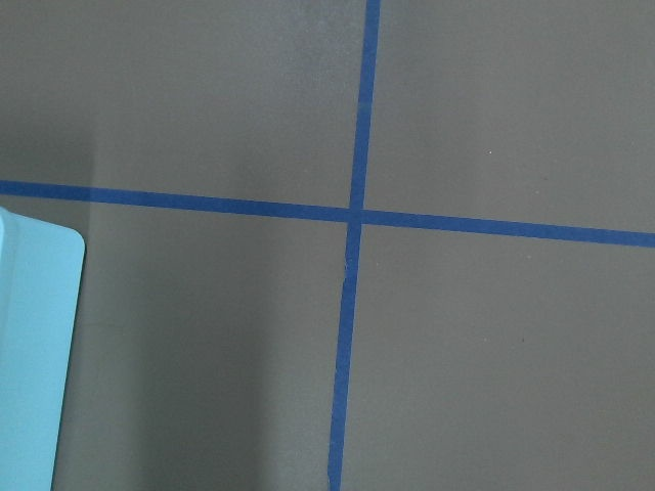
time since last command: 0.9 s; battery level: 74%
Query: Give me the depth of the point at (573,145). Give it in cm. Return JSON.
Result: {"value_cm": 34.0}
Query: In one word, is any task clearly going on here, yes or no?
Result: No
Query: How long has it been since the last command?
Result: 0.9 s
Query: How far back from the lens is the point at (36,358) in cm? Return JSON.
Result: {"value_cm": 28.6}
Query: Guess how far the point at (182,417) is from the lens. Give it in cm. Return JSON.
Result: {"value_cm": 33.2}
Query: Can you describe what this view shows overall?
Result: The camera is looking at a plain grey surface divided by two straight blue lines, one running roughly up and down and the other roughly side to side. A smooth light blue object with a rounded corner comes into view along one edge. The rest of the surface is mostly bare, with a few faint specks.
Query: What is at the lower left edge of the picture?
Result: a smooth light blue object, partly cut off
